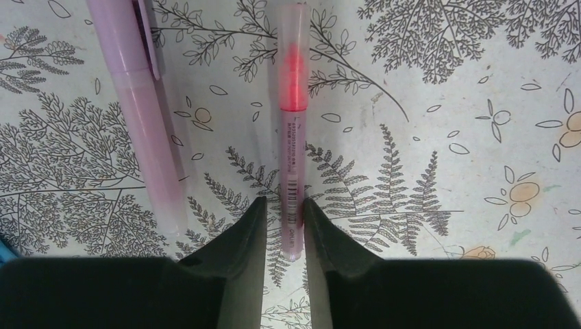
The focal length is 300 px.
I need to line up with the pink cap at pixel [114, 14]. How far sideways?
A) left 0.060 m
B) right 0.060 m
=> A
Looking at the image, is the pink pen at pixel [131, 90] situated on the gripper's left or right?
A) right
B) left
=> B
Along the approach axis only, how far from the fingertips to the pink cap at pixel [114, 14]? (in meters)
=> 0.025 m.
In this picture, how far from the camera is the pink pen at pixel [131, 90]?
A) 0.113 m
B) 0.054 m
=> A
